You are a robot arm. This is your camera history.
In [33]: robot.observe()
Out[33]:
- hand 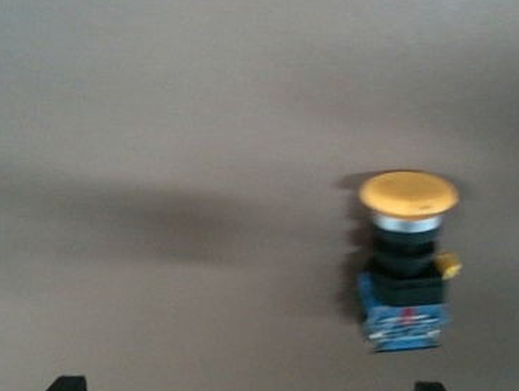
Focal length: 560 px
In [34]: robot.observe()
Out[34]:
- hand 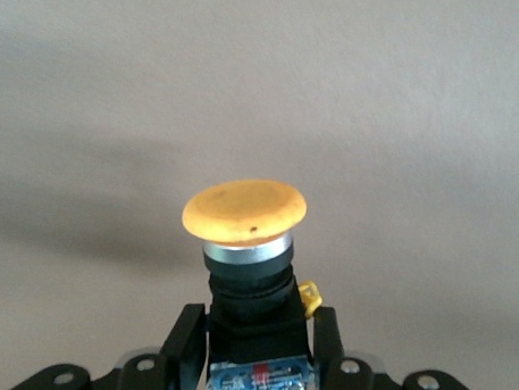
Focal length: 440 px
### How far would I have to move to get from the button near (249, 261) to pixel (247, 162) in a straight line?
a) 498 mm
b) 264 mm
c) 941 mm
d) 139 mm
d)

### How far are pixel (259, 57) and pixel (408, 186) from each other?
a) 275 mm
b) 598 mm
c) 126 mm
c)

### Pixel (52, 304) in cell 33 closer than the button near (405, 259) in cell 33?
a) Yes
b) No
b)

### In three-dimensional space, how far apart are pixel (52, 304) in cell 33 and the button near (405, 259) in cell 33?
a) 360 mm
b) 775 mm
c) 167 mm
c)

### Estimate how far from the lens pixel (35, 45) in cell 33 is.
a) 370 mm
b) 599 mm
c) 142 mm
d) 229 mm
d)

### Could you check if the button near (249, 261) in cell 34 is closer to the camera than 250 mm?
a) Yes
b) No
a)

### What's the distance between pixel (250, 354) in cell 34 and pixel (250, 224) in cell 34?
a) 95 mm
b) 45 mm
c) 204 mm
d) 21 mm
b)

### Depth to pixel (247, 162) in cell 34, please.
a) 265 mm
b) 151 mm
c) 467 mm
a)

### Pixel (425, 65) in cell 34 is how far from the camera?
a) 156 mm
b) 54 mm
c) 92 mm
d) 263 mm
d)

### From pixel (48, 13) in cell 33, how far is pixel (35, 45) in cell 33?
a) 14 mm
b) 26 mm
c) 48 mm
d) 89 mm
a)

